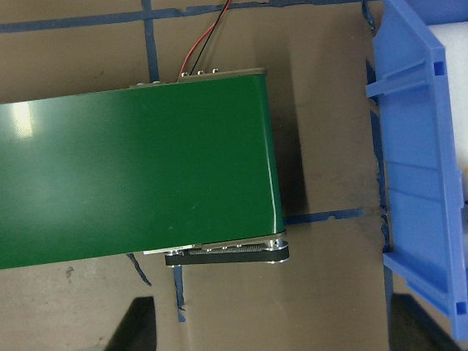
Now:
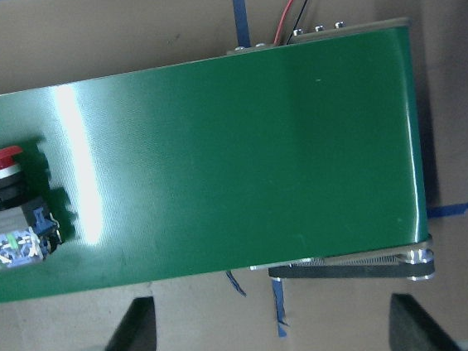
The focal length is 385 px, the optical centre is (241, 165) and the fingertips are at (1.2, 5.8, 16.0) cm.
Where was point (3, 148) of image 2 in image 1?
out of view
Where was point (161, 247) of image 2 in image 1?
[81, 233]
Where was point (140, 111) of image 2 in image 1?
[66, 126]
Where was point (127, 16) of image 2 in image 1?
[61, 56]
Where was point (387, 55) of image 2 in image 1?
[249, 94]
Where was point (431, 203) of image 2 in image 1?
[301, 211]
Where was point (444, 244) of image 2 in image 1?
[312, 243]
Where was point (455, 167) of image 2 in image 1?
[319, 183]
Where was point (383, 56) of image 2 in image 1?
[246, 95]
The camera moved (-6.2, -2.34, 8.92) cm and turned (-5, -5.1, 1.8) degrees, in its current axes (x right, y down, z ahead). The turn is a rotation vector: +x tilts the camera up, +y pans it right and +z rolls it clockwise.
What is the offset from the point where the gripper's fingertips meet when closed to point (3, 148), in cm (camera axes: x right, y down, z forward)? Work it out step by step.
In image 1: out of view, so can't triangulate
Estimated depth ≈ 26.6 cm
Right of the camera = (x - centre x) · depth / focal length = (3 - 241) · 26.6 / 385 = -16.4 cm
Down from the camera = (y - centre y) · depth / focal length = (148 - 165) · 26.6 / 385 = -1.2 cm
From the fingertips = (right, down, depth) - fingertips = (-16.4, -1.2, 26.6) - (1.2, 5.8, 16.0) = (-17.6, -7.0, 10.6) cm
Would closing now pinch that exact spot? no
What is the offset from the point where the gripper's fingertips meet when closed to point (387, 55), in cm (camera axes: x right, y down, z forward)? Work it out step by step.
In image 1: (249, 94)
Lens distortion: small
With the camera's turn undone = (249, 94) rotated by (5, 5.1, -1.8) degrees = (281, 57)
Parallax in x = 281 - 387 = -106 px
Pixels from centre = 281 - 241 = 40 px
Depth = (focal length · move right - pixels from centre · move ahead) / parallax = (385 · (-6.2) - 40 · 8.92) / (-106) = (-2387 - 356.8) / (-106) = -2743.8 / (-106) = 25.9 cm
Right of the camera = (x - centre x) · depth / focal length = (387 - 241) · 25.9 / 385 = 9.8 cm
Down from the camera = (y - centre y) · depth / focal length = (55 - 165) · 25.9 / 385 = -7.4 cm
From the fingertips = (right, down, depth) - fingertips = (9.8, -7.4, 25.9) - (1.2, 5.8, 16.0) = (8.6, -13.2, 9.9) cm
Would closing now pinch that exact spot? no
